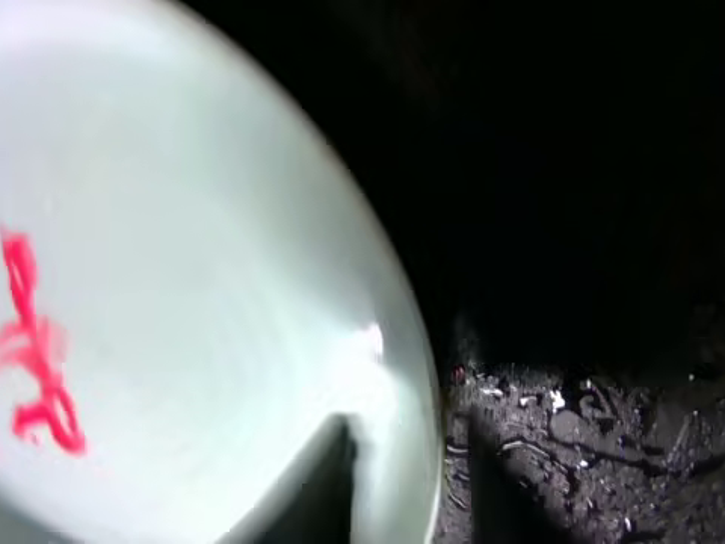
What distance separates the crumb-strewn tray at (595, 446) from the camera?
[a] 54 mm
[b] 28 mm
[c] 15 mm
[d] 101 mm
d
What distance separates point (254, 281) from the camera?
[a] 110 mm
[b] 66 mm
a
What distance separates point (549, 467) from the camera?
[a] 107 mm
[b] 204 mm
a
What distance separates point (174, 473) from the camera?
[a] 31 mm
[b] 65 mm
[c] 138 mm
c
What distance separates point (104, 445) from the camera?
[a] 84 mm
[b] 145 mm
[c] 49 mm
b
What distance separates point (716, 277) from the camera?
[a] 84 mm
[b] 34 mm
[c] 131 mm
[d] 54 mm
a
